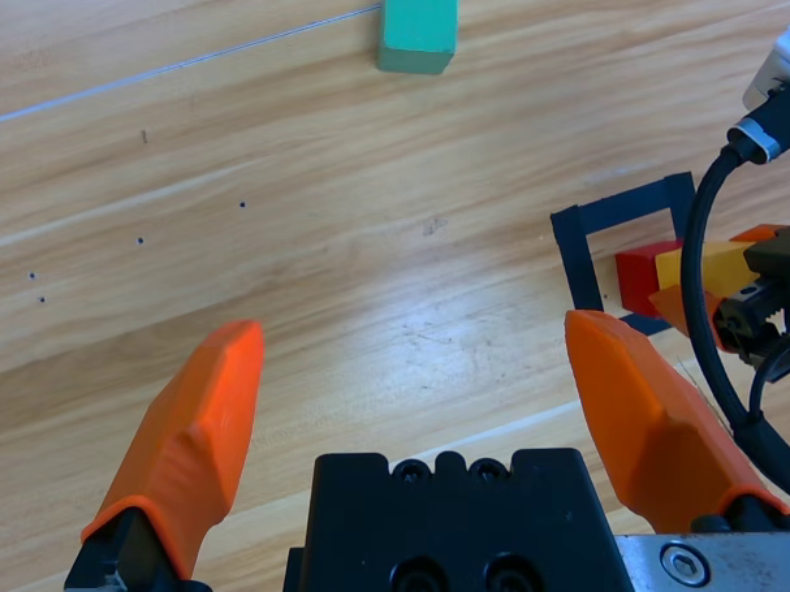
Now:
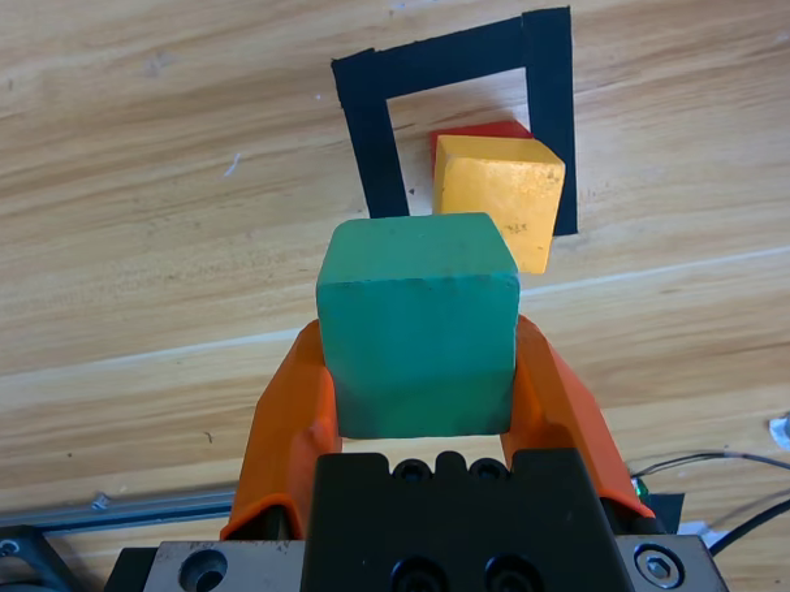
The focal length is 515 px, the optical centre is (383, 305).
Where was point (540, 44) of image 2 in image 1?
[677, 194]
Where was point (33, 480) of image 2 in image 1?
out of view
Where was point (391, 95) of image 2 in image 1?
[588, 232]
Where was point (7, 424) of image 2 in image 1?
[243, 563]
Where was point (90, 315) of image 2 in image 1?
[349, 431]
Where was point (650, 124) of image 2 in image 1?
hidden
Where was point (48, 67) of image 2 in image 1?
[356, 234]
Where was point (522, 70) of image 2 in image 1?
[668, 209]
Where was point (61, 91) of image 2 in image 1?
[362, 250]
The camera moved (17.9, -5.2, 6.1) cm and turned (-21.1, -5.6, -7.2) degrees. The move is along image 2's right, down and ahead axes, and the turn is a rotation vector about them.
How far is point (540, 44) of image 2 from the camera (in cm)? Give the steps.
In image 1: (677, 194)
Lens distortion: small
Corrected for the turn = (677, 194) rotated by (21.1, 5.6, 7.2) degrees = (832, 4)
Disparity in x = 832 - 540 = 292 px
Pixels from centre = 832 - 383 = 449 px
Depth = (focal length · move right - pixels from centre · move ahead) / disparity = (515 · 17.9 - 449 · 6.1) / 292 = (9218.5 - 2738.9) / 292 = 6479.6 / 292 = 22.2 cm
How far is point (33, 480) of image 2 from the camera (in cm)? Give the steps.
In image 1: out of view, so can't triangulate
Depth by eye ≈ 36.4 cm
